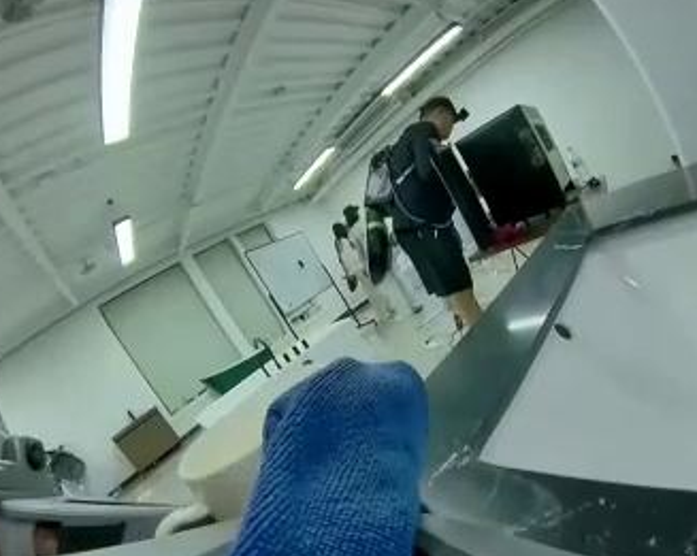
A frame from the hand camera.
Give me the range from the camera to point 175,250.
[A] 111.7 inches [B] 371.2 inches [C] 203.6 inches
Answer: [C] 203.6 inches
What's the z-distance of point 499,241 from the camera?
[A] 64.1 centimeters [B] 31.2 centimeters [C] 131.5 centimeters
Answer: [C] 131.5 centimeters
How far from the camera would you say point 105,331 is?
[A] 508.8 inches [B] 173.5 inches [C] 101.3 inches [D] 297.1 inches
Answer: [B] 173.5 inches
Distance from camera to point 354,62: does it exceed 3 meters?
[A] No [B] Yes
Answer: [B] Yes
